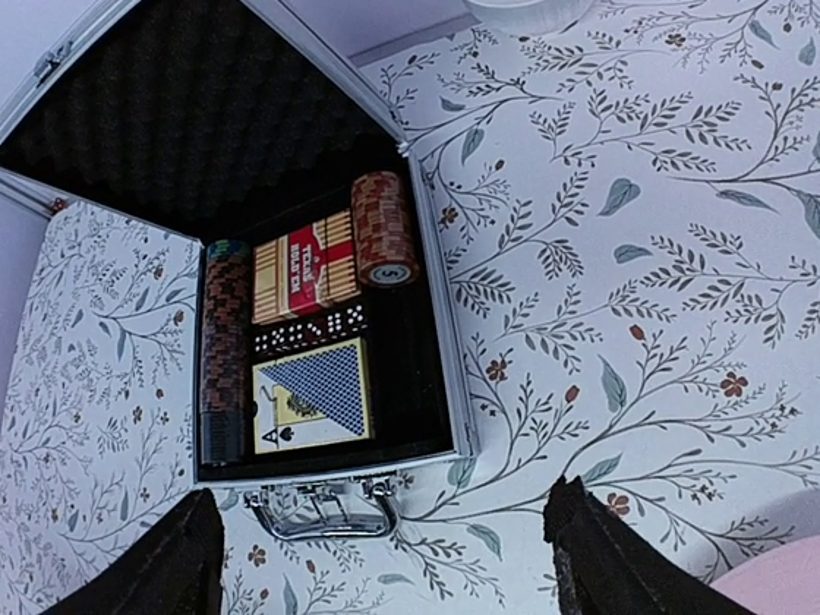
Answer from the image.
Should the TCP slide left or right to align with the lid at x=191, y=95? left
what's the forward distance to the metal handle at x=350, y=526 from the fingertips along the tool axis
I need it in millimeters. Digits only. 123
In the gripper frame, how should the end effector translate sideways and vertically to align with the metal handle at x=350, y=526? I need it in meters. 0.018 left and 0.183 down
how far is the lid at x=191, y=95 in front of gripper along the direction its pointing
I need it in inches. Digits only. 8.4
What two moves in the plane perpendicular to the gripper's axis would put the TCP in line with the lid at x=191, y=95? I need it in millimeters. 106 left and 61 up
